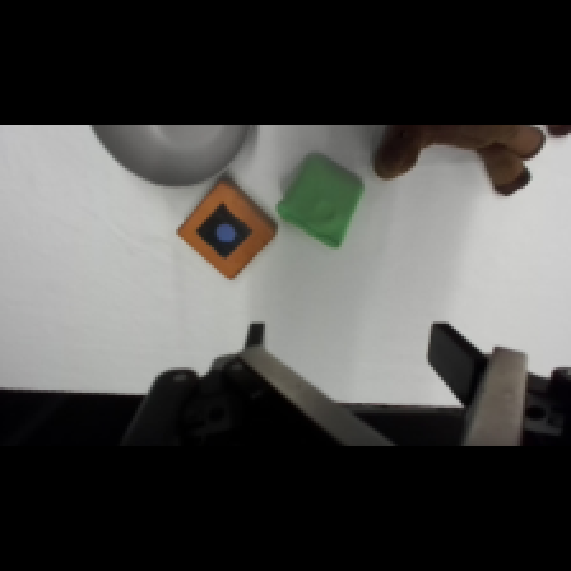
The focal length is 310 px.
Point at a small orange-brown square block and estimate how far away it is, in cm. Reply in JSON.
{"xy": [228, 230], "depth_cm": 38.0}
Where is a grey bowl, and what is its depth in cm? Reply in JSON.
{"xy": [172, 156], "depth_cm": 37.3}
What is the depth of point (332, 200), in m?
0.357
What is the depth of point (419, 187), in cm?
38.7
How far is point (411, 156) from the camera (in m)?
0.331
